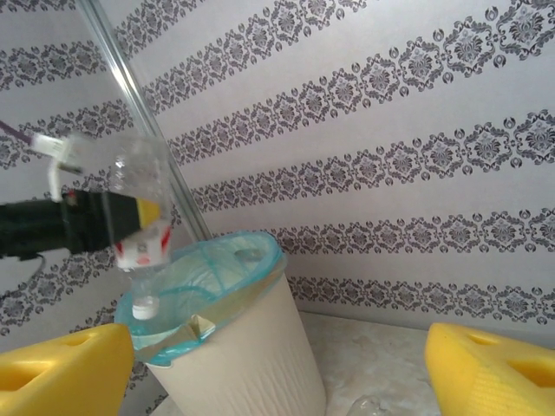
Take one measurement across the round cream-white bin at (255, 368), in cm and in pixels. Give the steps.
Actual size ≈ 21.7 cm
Edges: (166, 389), (307, 339)
Apparent size = sqrt((307 - 166)^2 + (389 - 339)^2) = 150 px
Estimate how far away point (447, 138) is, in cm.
49.2
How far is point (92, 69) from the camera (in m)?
0.76
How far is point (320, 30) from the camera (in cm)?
52.4
